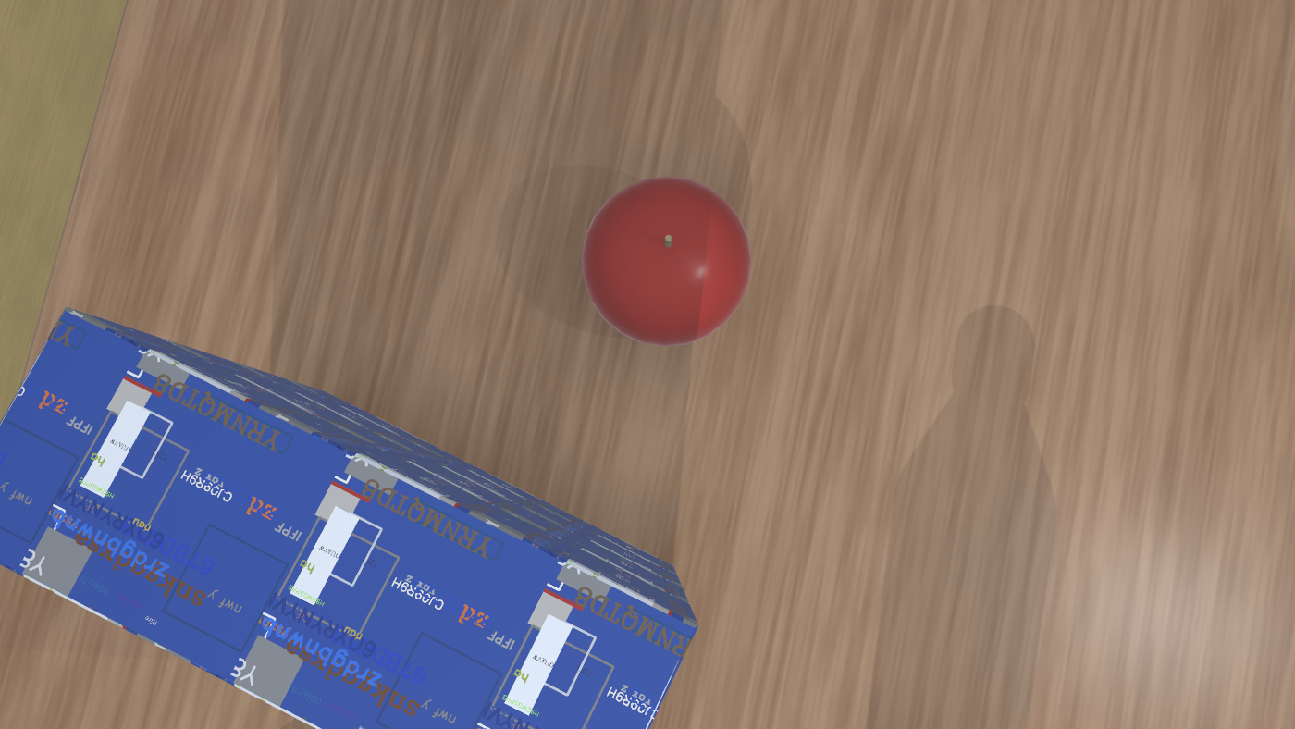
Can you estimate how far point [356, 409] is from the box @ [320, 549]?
20.7 cm
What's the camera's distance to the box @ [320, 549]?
25.1 cm
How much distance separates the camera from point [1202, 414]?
47.5 cm
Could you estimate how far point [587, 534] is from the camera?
38.7 cm
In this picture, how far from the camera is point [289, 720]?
45.9 cm
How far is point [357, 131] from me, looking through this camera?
48.9 cm
